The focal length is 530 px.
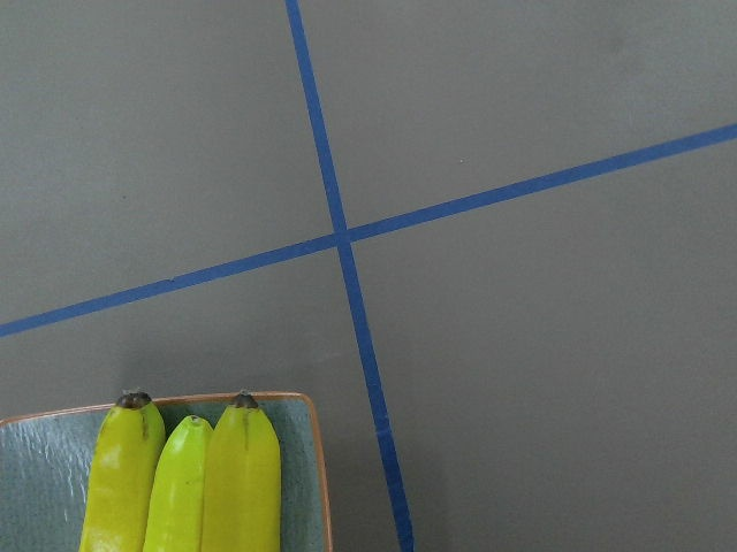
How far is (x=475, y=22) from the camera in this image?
40.6 cm

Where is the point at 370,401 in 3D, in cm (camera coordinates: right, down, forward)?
(0.1, 8.3, 35.7)

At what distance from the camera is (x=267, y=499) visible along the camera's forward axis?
284 mm

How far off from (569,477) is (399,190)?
220 mm

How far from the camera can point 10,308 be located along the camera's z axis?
0.424 m

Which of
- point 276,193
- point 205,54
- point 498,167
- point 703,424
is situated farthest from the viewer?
point 205,54

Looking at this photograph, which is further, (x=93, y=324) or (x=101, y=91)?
(x=101, y=91)

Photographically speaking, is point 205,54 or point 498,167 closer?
point 498,167

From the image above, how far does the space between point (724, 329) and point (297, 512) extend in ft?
0.915

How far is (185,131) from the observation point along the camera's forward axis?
0.431 meters

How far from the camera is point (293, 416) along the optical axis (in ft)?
0.990

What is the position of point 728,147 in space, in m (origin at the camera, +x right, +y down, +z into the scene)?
(0.238, -0.086, 0.352)

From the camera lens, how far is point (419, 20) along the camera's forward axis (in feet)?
1.363

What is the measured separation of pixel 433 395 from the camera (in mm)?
351

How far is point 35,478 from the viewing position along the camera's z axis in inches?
12.81

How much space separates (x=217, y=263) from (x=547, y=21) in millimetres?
305

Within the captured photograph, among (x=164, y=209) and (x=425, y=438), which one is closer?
(x=425, y=438)

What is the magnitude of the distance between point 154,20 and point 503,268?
367mm

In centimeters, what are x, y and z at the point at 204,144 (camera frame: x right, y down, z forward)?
(-13.1, -10.7, 42.6)

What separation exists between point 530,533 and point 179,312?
281 millimetres

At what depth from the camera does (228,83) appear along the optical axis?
435mm

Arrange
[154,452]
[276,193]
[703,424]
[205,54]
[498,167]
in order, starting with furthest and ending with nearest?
1. [205,54]
2. [276,193]
3. [498,167]
4. [703,424]
5. [154,452]

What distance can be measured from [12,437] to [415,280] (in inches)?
10.75
